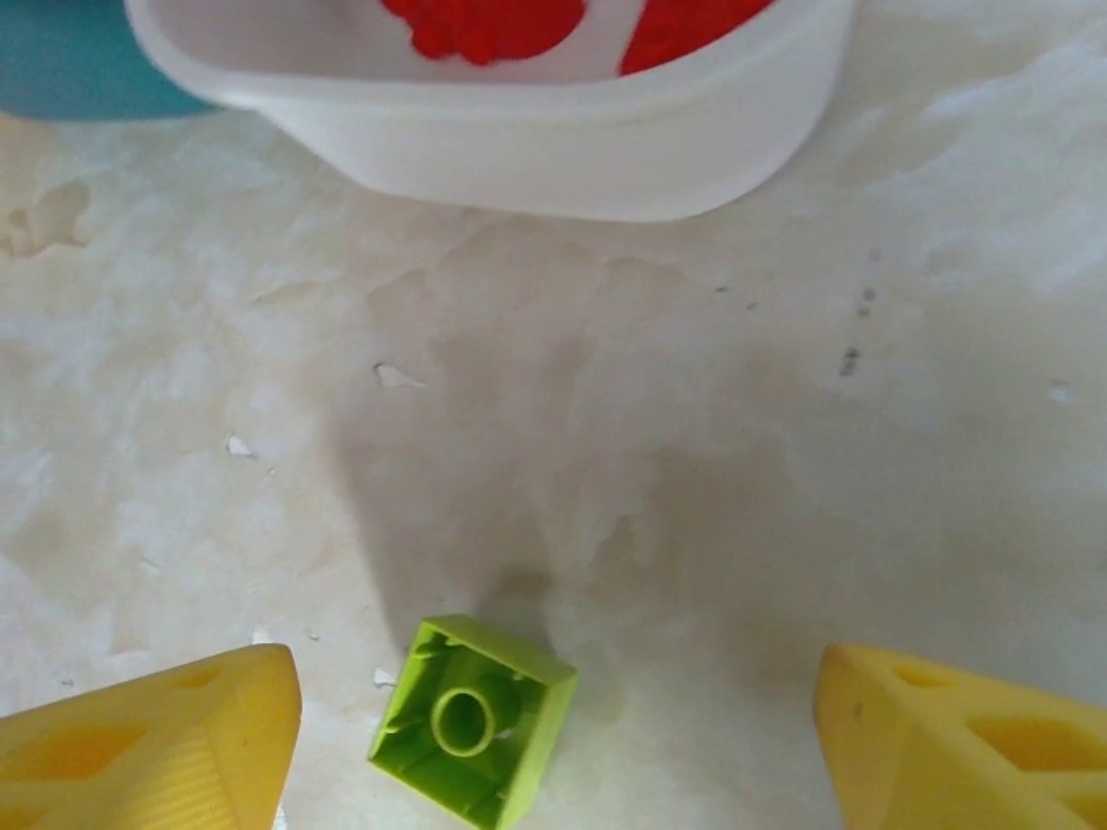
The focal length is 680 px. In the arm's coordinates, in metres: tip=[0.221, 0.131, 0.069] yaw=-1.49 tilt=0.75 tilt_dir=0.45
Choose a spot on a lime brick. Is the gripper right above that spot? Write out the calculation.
Lime brick: pixel (471, 721)
Going straight down, the gripper lands at: (645, 645)
Error right in the image ~ -0.034 m
Error up in the image ~ -0.015 m
Image right, in the arm's axes = (cos(yaw), sin(yaw)) = (cos(-1.49), sin(-1.49)) = (0.081, -0.997)
Image up, in the arm's axes = (-sin(yaw), cos(yaw)) = (0.997, 0.081)
Move = error right * image right + error up * image up = -0.034 * (0.081, -0.997) + (-0.015) * (0.997, 0.081) = (-0.018, 0.033) m
Goal = tip + move = (0.221, 0.131) + (-0.018, 0.033) = (0.203, 0.164) m
Distance to move = sqrt((-0.018)**2 + 0.033**2) = 0.038 m
Lined up (within 0.02 m)? 0.038 >= 0.02, so no
